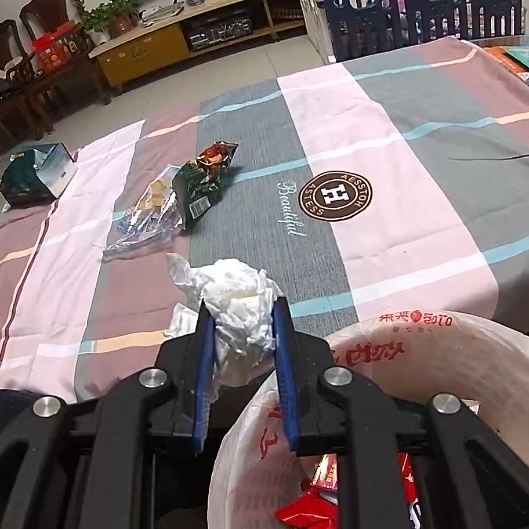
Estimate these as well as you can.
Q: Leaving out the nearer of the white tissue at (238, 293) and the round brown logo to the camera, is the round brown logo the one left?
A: yes
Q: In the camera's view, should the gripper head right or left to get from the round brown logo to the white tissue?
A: left
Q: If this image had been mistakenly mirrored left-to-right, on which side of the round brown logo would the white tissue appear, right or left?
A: right
